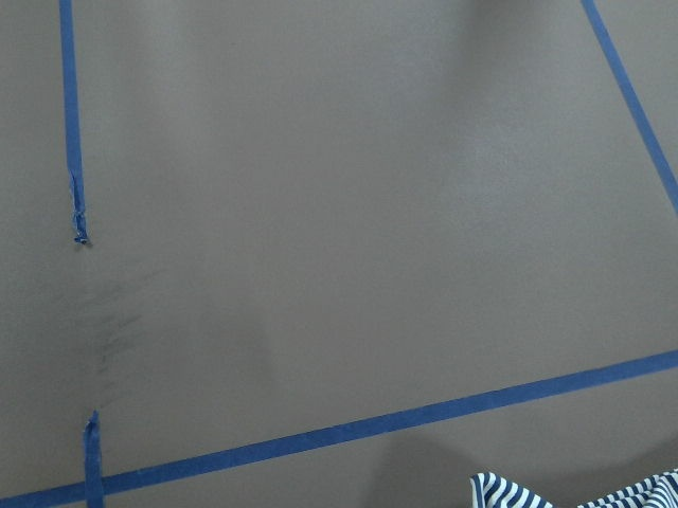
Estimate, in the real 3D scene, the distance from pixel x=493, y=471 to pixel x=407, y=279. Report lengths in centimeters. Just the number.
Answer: 12.2
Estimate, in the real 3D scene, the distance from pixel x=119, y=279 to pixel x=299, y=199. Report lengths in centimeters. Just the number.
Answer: 12.7
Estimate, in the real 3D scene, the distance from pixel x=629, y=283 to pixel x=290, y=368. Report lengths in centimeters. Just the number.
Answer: 22.3
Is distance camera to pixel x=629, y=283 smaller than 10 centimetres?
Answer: No
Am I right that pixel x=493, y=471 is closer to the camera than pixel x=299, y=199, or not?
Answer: Yes
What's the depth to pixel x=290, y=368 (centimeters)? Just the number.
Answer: 29.9
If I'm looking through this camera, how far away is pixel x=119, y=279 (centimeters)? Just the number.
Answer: 31.6
